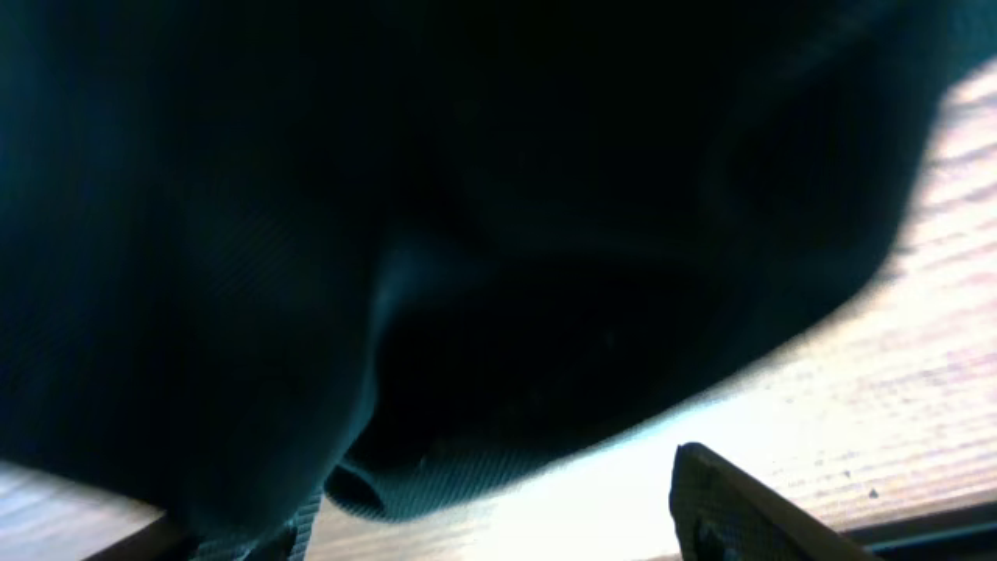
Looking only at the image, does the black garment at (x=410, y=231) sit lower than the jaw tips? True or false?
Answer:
False
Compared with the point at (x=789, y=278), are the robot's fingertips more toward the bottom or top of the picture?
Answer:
Bottom
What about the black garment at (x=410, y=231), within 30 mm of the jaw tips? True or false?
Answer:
False
